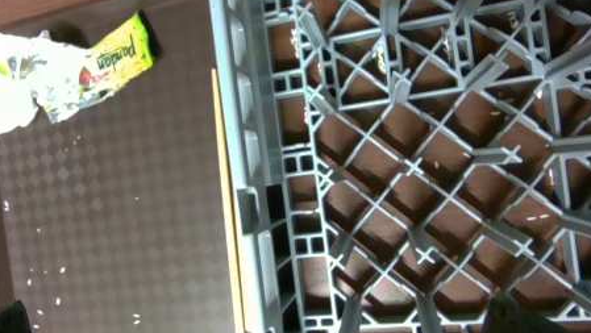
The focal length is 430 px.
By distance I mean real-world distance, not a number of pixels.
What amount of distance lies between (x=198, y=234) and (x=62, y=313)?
0.571ft

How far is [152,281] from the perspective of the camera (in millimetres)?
391

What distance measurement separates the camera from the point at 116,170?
0.397 meters

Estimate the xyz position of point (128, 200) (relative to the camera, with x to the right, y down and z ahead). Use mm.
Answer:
(-159, 33, 395)

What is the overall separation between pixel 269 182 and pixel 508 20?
21.0 cm

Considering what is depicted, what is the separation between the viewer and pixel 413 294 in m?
0.335

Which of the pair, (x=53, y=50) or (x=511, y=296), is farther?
(x=53, y=50)

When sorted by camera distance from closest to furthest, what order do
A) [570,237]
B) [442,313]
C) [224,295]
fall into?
1. [570,237]
2. [442,313]
3. [224,295]

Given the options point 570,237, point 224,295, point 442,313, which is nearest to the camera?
point 570,237

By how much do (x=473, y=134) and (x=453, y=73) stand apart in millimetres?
50

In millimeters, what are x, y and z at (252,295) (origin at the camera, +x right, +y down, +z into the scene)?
(-28, 83, 271)

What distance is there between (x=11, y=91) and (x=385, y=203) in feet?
1.217

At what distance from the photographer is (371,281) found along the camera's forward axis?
34.6 cm

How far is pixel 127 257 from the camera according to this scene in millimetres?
396

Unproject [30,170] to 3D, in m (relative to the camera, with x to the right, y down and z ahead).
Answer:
(-0.271, 0.004, 0.417)

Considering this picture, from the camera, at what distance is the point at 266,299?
0.923ft

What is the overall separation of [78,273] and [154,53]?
22.9 centimetres

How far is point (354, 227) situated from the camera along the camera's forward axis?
346 mm

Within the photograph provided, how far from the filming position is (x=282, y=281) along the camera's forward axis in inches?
13.24

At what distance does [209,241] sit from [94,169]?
0.137 meters

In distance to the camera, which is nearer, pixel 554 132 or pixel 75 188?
pixel 554 132

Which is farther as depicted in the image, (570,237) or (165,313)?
(165,313)

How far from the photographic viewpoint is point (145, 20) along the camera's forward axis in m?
0.390
